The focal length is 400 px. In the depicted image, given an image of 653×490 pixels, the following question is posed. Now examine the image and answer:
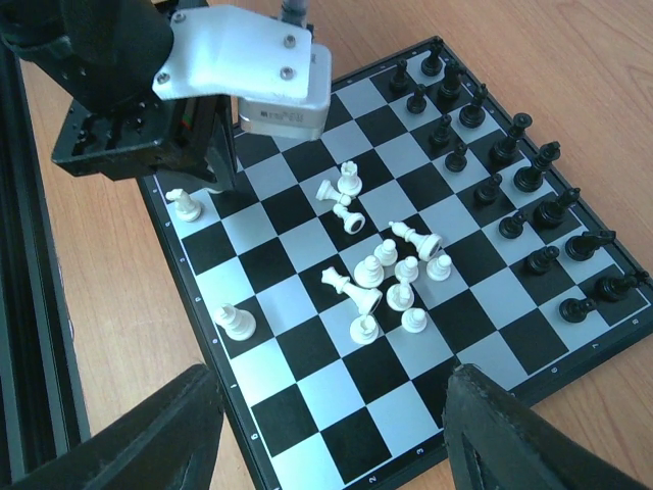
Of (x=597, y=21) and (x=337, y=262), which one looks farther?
(x=597, y=21)

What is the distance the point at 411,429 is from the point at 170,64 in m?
0.232

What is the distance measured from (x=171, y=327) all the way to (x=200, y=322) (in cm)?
3.1

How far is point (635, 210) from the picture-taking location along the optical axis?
296 mm

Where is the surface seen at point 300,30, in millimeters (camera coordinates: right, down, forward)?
(-12, -100, 186)

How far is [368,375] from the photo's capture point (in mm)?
247

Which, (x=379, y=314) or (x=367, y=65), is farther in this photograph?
(x=367, y=65)

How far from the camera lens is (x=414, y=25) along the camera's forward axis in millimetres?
377

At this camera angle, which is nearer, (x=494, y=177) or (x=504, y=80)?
(x=494, y=177)

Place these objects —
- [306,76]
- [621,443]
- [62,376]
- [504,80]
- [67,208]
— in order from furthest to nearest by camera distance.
[504,80], [67,208], [62,376], [621,443], [306,76]

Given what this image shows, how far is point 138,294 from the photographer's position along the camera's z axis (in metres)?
0.291

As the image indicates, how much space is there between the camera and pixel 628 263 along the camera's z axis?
0.267m

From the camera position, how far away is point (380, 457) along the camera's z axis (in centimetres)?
23.0

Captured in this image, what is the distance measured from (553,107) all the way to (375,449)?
0.997ft

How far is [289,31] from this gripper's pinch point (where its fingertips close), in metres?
0.161

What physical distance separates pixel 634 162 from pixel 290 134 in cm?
28.5

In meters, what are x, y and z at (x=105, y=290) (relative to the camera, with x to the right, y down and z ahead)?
(-0.164, 0.034, 0.293)

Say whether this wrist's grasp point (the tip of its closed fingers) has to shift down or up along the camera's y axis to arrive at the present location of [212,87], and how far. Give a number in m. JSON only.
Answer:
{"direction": "up", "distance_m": 0.102}

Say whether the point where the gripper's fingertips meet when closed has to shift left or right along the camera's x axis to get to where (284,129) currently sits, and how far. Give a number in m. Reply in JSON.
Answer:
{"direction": "left", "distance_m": 0.021}

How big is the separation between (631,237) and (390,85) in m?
0.216

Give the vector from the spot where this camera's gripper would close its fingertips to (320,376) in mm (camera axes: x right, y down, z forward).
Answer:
(-5, 48, 153)

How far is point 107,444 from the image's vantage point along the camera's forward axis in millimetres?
57

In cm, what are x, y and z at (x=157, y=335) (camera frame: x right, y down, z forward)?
(-11.9, 6.4, 27.9)

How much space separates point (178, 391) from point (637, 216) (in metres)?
0.343

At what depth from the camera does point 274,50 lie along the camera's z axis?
17.8 cm

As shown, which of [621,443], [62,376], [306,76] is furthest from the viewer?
[62,376]

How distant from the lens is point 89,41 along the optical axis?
0.153 meters
